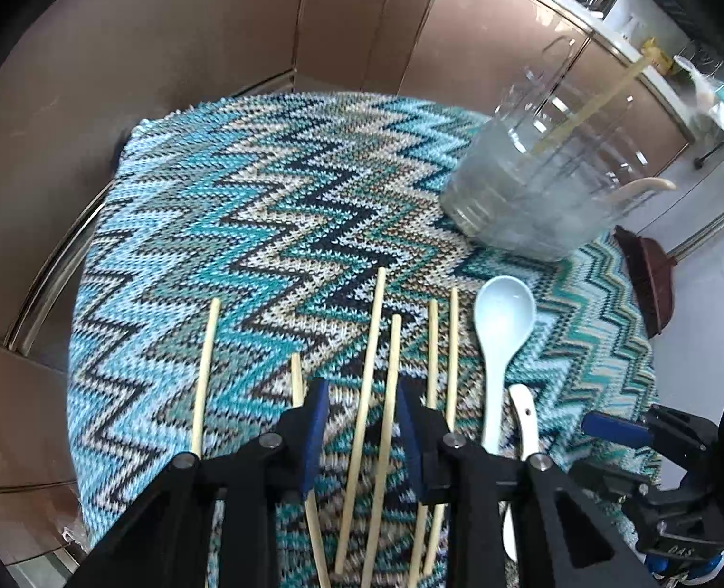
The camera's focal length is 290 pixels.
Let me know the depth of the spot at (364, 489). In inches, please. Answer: 5.3 in
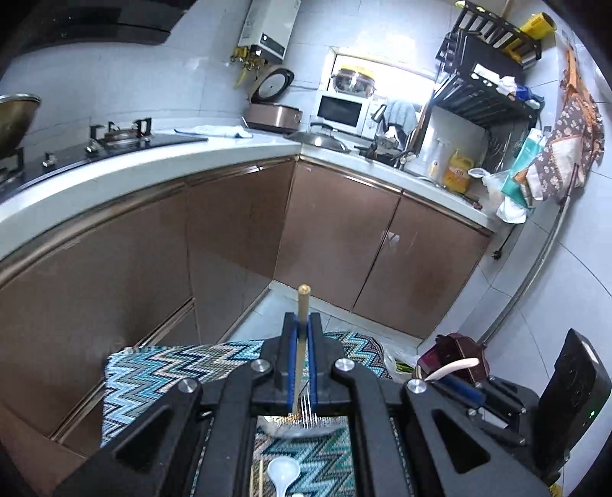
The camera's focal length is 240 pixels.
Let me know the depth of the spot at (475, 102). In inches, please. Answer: 26.4 in
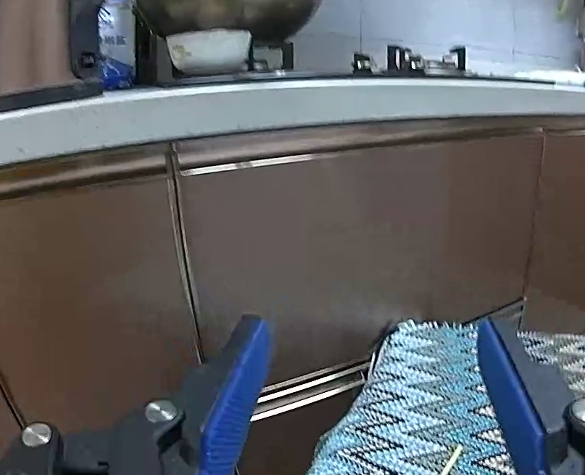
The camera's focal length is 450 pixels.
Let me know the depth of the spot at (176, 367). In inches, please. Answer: 19.6 in
